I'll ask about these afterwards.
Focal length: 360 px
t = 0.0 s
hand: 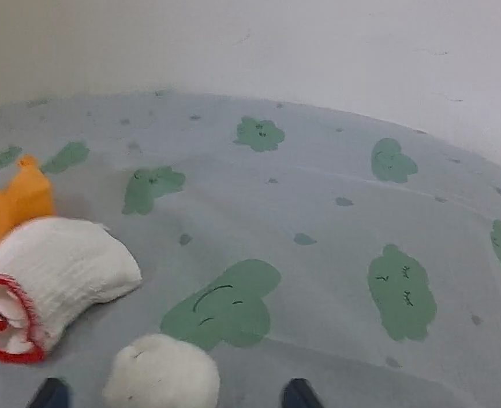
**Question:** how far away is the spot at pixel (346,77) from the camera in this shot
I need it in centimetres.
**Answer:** 34.2

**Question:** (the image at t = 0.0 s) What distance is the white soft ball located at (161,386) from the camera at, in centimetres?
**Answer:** 10.1

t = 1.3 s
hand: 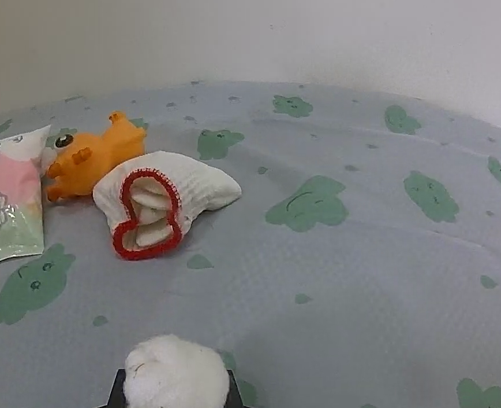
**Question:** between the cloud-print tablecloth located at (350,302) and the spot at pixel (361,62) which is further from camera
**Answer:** spot at pixel (361,62)

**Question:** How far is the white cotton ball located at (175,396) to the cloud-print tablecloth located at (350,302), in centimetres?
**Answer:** 9.7

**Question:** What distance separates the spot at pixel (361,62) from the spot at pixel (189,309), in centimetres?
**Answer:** 38.0

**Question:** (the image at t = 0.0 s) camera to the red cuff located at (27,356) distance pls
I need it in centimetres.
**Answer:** 12.5

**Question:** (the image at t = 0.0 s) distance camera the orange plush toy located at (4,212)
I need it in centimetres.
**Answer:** 17.4

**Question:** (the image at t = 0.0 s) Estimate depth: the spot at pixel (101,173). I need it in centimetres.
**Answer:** 26.9

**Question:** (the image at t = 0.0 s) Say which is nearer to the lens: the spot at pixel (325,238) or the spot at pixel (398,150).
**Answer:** spot at pixel (325,238)

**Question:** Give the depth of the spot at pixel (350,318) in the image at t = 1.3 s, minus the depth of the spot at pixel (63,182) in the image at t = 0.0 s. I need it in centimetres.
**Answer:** -11.2

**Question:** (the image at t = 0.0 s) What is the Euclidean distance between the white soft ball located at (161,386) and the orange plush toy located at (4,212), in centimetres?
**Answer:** 14.9

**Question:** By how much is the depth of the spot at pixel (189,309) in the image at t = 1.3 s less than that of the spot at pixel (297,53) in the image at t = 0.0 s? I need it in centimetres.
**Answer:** 19.0

